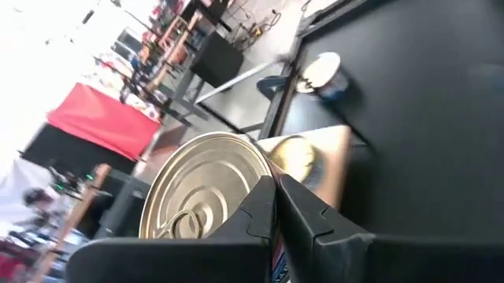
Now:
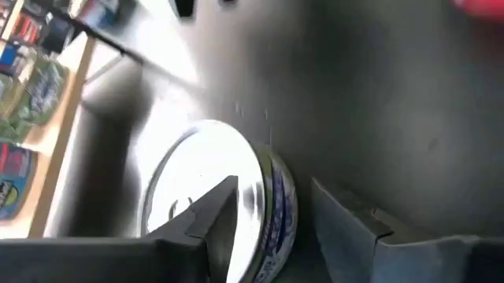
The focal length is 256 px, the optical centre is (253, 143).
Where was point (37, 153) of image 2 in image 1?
hidden
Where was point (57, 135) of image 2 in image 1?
hidden
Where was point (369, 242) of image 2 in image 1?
on the gripper
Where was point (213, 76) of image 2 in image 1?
out of view
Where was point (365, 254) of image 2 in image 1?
on the gripper
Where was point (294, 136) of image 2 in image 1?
out of view
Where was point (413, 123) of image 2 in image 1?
out of view
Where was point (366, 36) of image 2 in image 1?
out of view
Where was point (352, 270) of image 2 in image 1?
on the gripper
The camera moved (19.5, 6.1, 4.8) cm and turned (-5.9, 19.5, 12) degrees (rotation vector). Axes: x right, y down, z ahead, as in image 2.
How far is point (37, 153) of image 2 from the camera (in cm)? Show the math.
Same point in image 1: hidden, so can't triangulate
Depth ≈ 27.4 cm
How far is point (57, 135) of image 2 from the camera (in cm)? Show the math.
Same point in image 1: hidden, so can't triangulate
Depth ≈ 25.3 cm
